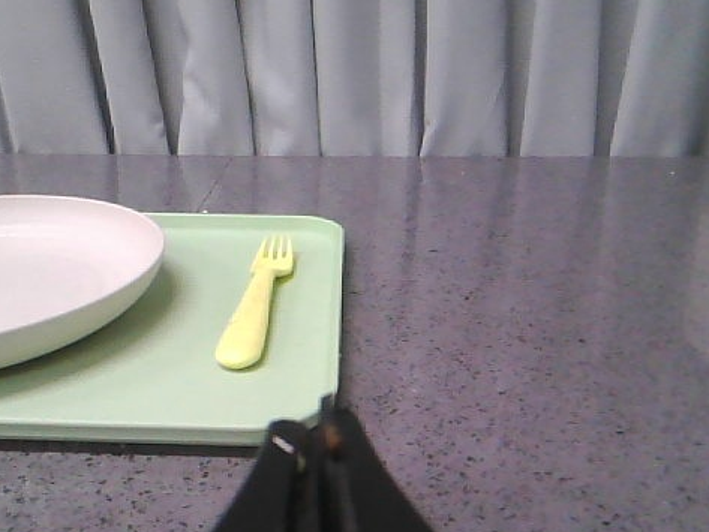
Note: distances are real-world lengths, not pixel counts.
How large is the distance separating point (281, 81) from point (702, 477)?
55.7 cm

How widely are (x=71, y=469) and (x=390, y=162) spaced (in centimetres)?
49.6

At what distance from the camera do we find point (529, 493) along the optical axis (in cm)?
26.5

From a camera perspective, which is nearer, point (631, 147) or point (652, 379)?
point (652, 379)

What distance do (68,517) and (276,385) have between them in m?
0.10

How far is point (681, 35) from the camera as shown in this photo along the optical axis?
700mm

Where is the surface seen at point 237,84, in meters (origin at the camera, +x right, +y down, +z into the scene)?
(-0.118, -0.182, 0.738)

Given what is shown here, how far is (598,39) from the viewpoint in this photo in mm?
705

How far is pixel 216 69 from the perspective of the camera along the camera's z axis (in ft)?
2.38

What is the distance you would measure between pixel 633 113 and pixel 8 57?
0.61 m

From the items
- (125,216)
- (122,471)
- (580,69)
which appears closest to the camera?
(122,471)

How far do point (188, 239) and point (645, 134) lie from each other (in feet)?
1.55

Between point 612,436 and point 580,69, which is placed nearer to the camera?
point 612,436

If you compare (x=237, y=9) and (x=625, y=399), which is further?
(x=237, y=9)

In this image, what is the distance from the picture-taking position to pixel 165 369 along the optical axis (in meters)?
0.33

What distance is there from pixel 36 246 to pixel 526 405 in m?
0.32

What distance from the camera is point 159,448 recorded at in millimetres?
282

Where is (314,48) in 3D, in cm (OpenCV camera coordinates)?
(-3.9, -21.0, 71.6)

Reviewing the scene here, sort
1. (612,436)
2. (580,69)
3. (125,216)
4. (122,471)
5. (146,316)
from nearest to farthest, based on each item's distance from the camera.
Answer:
(122,471)
(612,436)
(146,316)
(125,216)
(580,69)

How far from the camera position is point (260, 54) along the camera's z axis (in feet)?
2.39

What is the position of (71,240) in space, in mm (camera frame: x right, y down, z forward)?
(-183, -16, 466)

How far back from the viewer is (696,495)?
26.7 centimetres

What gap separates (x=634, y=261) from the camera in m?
0.48
